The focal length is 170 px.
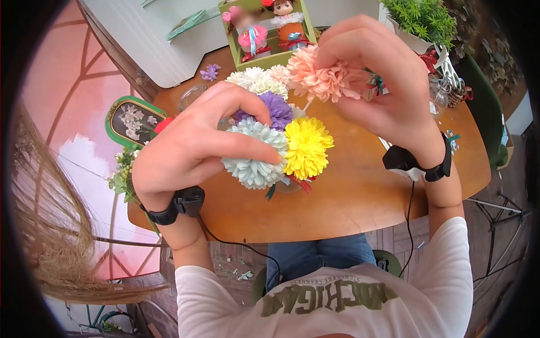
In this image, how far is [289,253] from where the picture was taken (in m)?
0.531

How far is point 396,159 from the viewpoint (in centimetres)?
18.2

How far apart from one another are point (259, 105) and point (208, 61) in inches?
28.04

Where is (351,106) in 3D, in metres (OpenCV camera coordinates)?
(0.057, -0.047, 0.115)

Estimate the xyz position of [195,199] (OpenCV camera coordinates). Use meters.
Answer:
(-0.101, 0.039, 0.199)

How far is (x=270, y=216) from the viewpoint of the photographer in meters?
0.320

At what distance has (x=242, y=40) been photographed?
30.7 centimetres

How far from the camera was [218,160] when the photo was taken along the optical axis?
158 mm

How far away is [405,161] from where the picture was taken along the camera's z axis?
0.171m

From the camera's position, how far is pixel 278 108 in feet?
0.549

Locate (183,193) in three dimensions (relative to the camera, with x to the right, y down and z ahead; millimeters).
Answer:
(-117, 32, 196)

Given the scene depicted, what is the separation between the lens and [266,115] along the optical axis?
0.154m

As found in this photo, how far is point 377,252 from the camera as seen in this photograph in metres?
0.542
